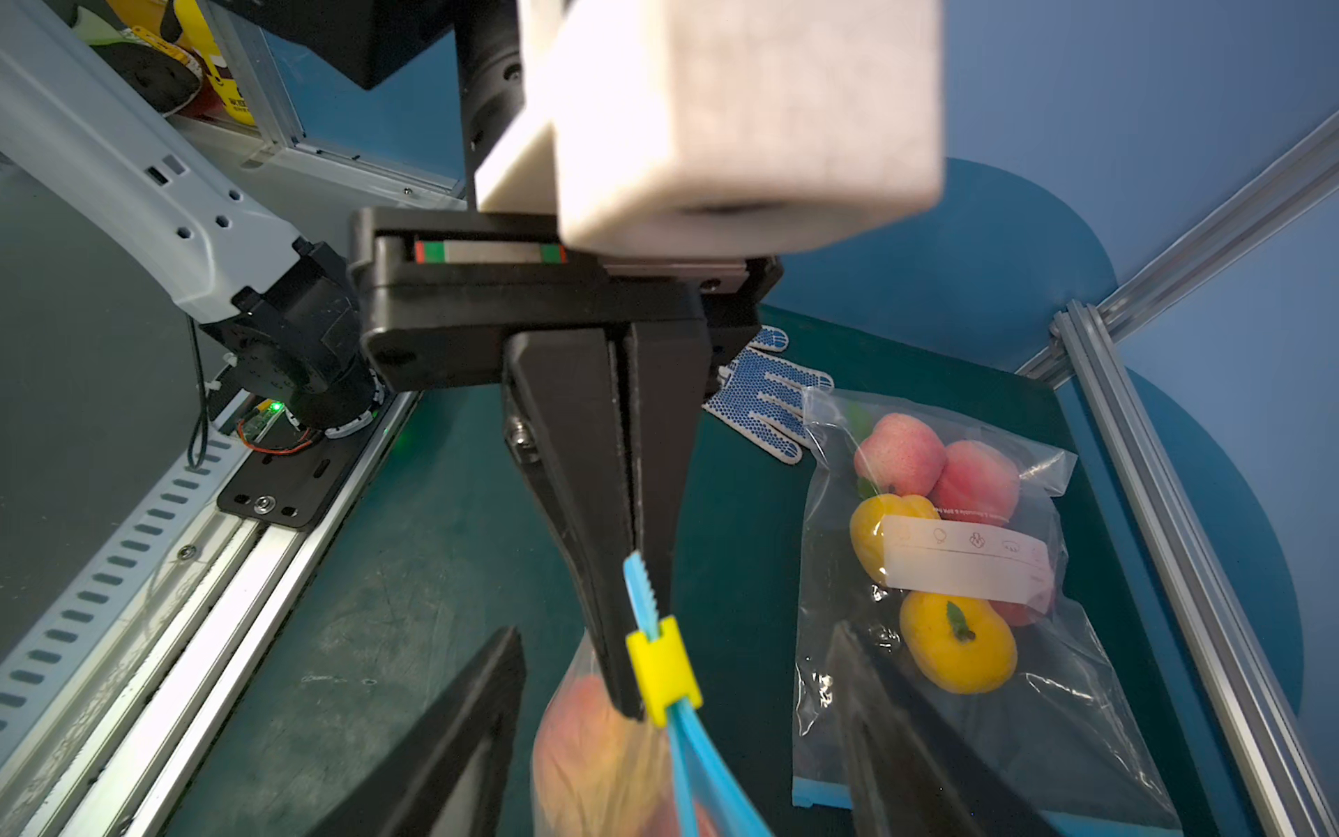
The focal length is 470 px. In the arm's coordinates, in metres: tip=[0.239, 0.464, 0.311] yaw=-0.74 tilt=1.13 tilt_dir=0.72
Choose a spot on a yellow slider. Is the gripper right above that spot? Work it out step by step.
Yellow slider: pixel (662, 670)
Going straight down, the gripper lands at: (672, 662)
Gap right in the picture ≈ -0.003 m
Gap up in the picture ≈ -0.003 m
Picture right, in the arm's axes = (cos(yaw), sin(yaw)) = (cos(-0.74), sin(-0.74)) = (0.738, -0.674)
Picture up, in the arm's axes = (-sin(yaw), cos(yaw)) = (0.674, 0.738)
Move = gap right × picture right + gap up × picture up = -0.003 × (0.738, -0.674) + (-0.003) × (0.674, 0.738) = (-0.004, 0.000) m
New position = tip + move = (0.239, 0.464) + (-0.004, 0.000) = (0.235, 0.464) m
Distance to move = √((-0.004)² + 0.000²) = 0.004 m
Lined up (within 0.02 m)? 0.004 < 0.02, so yes
